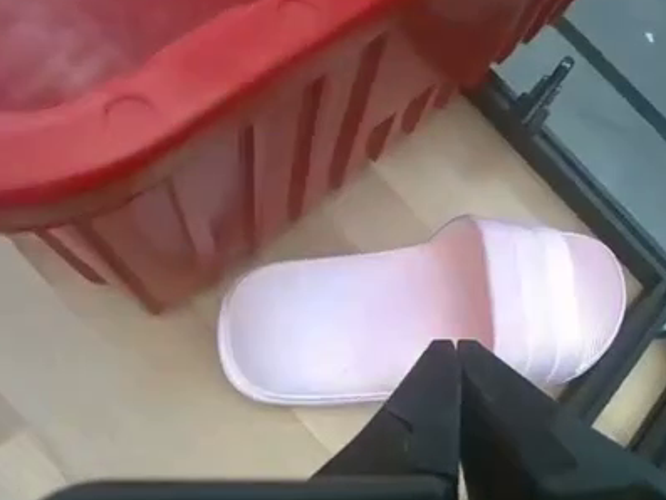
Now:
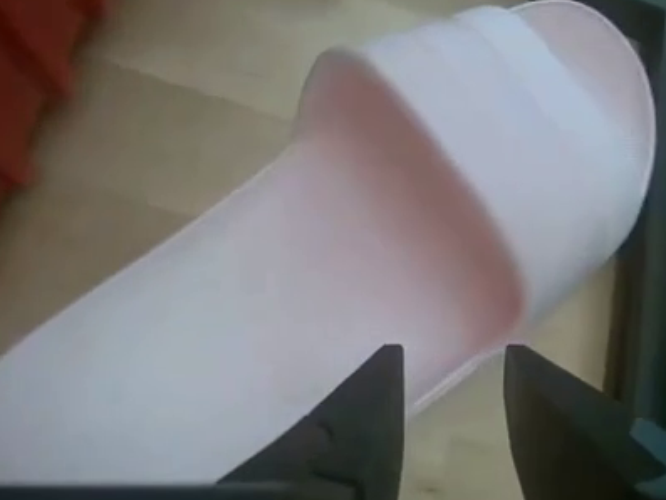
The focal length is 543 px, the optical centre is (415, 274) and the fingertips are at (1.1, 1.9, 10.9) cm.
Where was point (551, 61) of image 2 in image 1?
[575, 273]
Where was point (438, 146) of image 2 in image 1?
[490, 288]
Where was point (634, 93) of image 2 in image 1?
[613, 312]
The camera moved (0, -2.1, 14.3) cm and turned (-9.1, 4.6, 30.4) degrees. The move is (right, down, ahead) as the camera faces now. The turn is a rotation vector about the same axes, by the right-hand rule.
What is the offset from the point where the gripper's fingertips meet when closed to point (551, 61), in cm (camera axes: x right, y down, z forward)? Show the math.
Match in image 1: (575, 273)
Lens distortion: small
Corrected for the turn = (575, 273) rotated by (9.1, -4.6, -30.4) degrees = (489, 120)
Disparity in x = 489 - 551 = -62 px
Pixels from centre = 489 - 415 = 74 px
Depth = (focal length * move right - pixels from centre * move ahead) / disparity = (543 * 0 - 74 * 14.3) / (-62) = (0 - 1058.2) / (-62) = -1058.2 / (-62) = 17.1 cm
Right of the camera = (x - centre x) * depth / focal length = (551 - 415) * 17.1 / 543 = 4.3 cm
Down from the camera = (y - centre y) * depth / focal length = (61 - 274) * 17.1 / 543 = -6.7 cm
Offset = (right, down, depth) - fingertips = (4.3, -6.7, 17.1) - (1.1, 1.9, 10.9) = (3.2, -8.6, 6.2) cm
Between the fingers? no
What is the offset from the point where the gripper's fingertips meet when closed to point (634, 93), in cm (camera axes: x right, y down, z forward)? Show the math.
Match in image 1: (613, 312)
Lens distortion: small
Corrected for the turn = (613, 312) rotated by (9.1, -4.6, -30.4) degrees = (539, 136)
Disparity in x = 539 - 634 = -95 px
Pixels from centre = 539 - 415 = 124 px
Depth = (focal length * move right - pixels from centre * move ahead) / disparity = (543 * 0 - 124 * 14.3) / (-95) = (0 - 1773.2) / (-95) = -1773.2 / (-95) = 18.7 cm
Right of the camera = (x - centre x) * depth / focal length = (634 - 415) * 18.7 / 543 = 7.5 cm
Down from the camera = (y - centre y) * depth / focal length = (93 - 274) * 18.7 / 543 = -6.2 cm
Offset = (right, down, depth) - fingertips = (7.5, -6.2, 18.7) - (1.1, 1.9, 10.9) = (6.4, -8.1, 7.8) cm
Between the fingers? no
